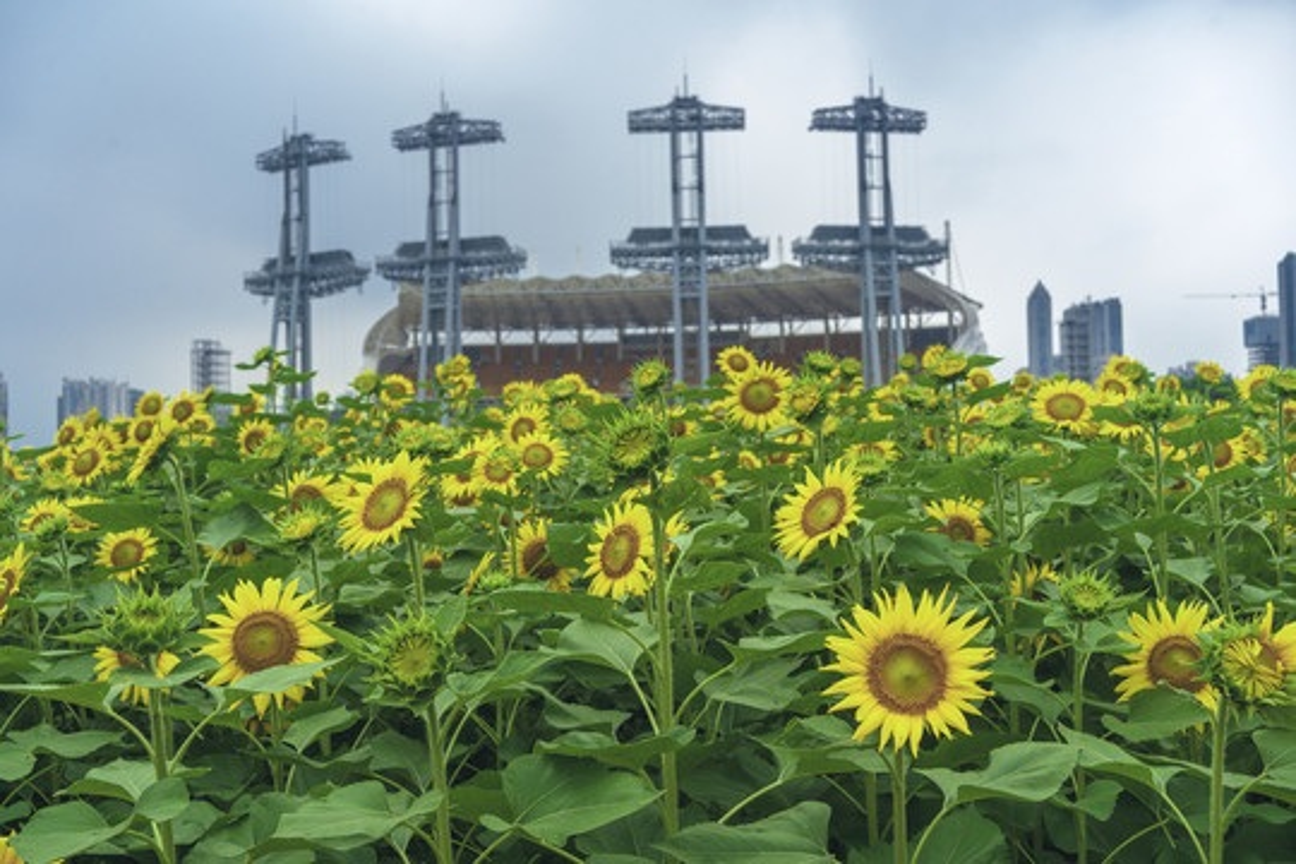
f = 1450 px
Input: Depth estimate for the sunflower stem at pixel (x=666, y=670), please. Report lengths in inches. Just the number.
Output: 67.5
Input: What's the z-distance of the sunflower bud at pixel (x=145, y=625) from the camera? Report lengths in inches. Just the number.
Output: 63.8
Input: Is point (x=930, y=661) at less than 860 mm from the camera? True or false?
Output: false
